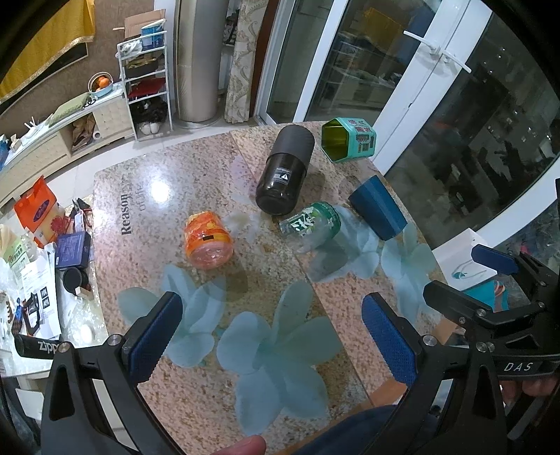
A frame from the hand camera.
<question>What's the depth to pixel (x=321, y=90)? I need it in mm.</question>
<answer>1002 mm</answer>
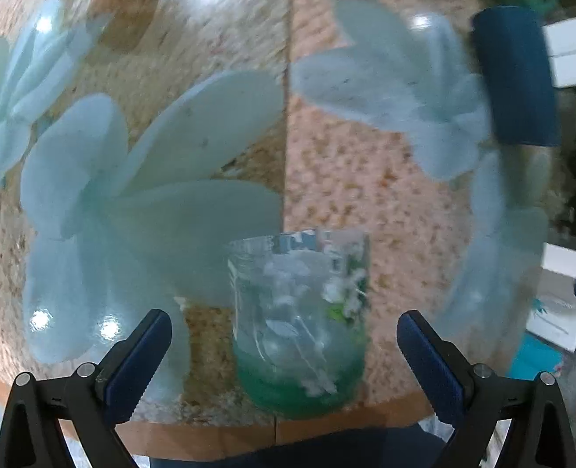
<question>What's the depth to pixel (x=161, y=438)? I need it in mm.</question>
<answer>154 mm</answer>
